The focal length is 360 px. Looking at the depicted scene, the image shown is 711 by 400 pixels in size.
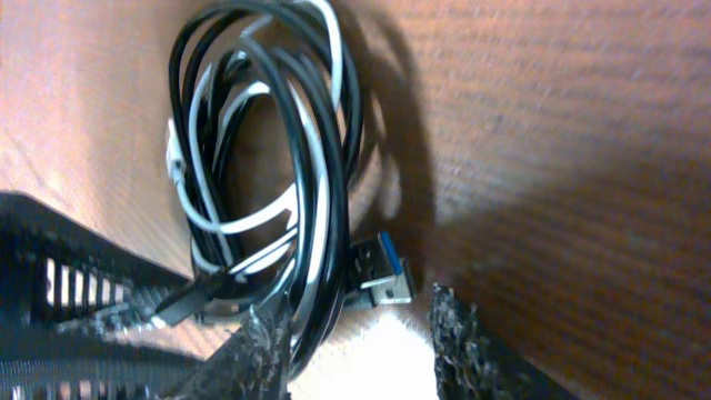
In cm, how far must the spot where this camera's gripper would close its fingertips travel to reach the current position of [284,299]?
1.9

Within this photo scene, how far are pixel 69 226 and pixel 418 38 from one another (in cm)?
14.3

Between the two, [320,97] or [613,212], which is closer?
[613,212]

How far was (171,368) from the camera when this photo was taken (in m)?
0.117

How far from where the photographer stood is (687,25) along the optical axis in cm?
6.5

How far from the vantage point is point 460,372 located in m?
0.078

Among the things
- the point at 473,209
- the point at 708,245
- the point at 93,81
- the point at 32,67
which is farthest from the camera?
the point at 32,67

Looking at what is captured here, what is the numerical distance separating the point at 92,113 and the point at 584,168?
0.321 metres

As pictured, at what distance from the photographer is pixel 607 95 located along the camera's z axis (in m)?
0.073

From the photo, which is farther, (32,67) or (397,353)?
(32,67)

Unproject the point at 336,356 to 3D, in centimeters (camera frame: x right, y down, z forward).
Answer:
(-0.5, 5.3, 12.1)

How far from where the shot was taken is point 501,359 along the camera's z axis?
2.51 inches

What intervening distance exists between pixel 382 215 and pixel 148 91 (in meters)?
0.177

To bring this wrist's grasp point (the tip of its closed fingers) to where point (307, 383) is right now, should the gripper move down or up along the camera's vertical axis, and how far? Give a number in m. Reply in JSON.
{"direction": "down", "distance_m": 0.032}

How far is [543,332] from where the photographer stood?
0.266 ft

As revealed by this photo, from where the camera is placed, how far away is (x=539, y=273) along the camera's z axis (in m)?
0.081

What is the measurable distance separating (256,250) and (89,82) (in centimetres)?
23.5

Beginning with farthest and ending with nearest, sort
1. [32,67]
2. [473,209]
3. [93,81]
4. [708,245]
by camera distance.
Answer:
[32,67] → [93,81] → [473,209] → [708,245]

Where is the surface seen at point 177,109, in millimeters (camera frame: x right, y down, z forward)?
(-75, -38, 153)

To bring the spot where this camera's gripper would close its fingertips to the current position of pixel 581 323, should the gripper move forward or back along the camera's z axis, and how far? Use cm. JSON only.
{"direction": "back", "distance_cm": 1.8}

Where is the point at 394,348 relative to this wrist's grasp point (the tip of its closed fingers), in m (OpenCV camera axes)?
(0.013, 0.009, 0.011)

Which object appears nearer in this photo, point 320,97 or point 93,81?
point 320,97

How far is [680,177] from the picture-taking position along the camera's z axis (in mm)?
66

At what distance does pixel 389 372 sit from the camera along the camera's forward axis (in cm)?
10.7

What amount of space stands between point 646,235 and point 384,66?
76 mm

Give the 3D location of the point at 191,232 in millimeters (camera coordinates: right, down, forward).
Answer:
(-70, 15, 157)

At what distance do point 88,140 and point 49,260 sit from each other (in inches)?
7.47
